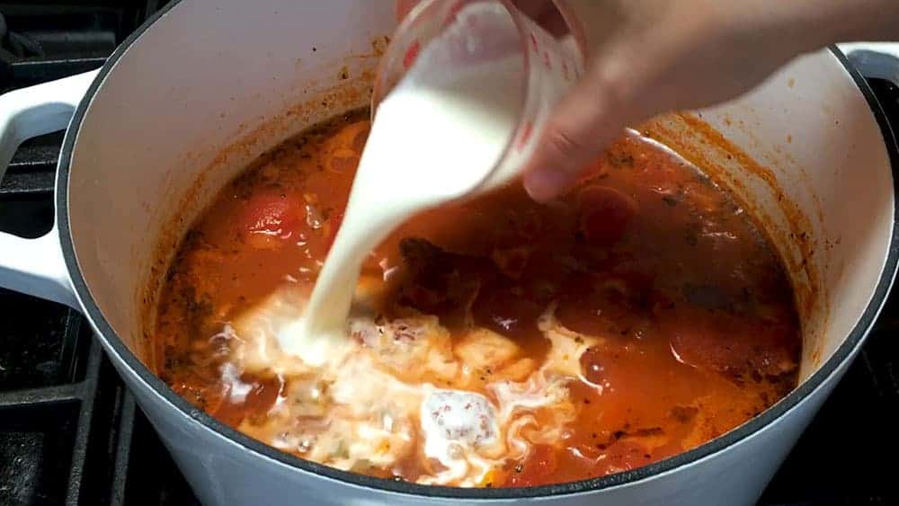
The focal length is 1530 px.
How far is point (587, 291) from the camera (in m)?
0.589
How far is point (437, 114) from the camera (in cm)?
53.5
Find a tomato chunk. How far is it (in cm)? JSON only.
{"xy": [272, 216], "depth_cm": 62.4}
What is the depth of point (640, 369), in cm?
56.2
